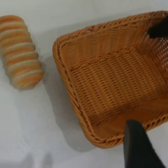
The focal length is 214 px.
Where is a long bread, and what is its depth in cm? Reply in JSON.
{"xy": [18, 55], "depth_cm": 38.0}
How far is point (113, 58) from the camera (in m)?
0.480
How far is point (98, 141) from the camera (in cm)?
31.7
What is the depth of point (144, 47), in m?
0.510
